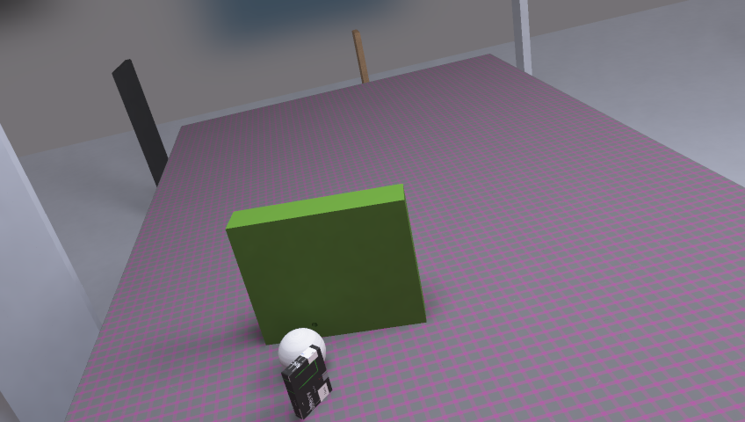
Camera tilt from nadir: 63 deg
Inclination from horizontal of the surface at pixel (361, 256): 90 deg
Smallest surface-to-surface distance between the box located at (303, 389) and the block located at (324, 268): 9.0 cm
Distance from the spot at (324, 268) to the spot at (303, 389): 14.7 cm
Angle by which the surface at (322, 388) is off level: 90 deg
